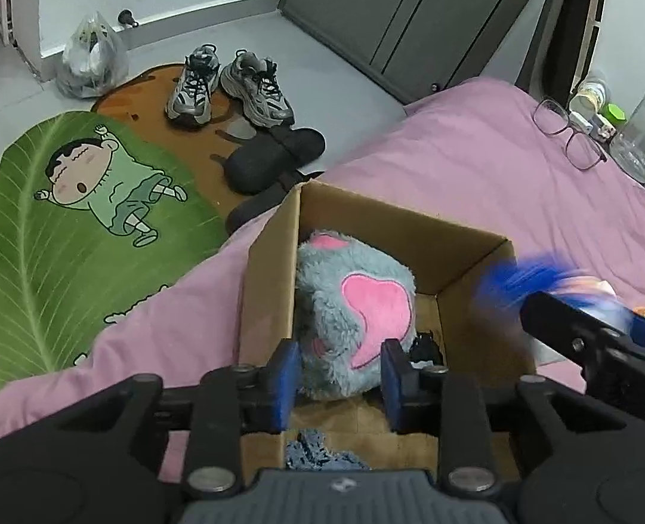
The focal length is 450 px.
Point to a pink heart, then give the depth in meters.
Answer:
[385,307], 0.245 meters

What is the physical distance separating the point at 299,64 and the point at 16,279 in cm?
106.3

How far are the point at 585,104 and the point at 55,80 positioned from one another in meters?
1.283

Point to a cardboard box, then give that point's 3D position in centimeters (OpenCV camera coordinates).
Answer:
(269,263), at (-3.0, 0.1, 25.4)

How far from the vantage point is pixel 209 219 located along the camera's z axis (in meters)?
0.900

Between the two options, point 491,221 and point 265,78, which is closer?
point 491,221

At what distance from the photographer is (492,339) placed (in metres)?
0.286

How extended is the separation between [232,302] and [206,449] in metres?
0.235

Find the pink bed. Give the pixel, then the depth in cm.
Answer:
(496, 179), 48.6 cm

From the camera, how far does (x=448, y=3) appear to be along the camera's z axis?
1.108m

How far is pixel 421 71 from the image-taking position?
4.259 ft

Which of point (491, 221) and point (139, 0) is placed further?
point (139, 0)

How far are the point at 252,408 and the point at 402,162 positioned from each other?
1.249 ft

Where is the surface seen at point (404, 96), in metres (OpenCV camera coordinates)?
(0.267, -0.545, 1.378)

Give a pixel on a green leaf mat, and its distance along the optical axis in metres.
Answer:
(48,234), 0.752 metres

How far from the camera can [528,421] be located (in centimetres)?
8.0

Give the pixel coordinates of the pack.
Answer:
(532, 280)

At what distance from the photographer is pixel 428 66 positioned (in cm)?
127.2

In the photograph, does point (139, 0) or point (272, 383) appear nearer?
point (272, 383)

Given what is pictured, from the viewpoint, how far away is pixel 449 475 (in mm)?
61

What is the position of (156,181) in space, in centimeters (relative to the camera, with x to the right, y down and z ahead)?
(-36.1, -17.1, 90.3)

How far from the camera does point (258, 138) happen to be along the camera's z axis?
1.019 metres
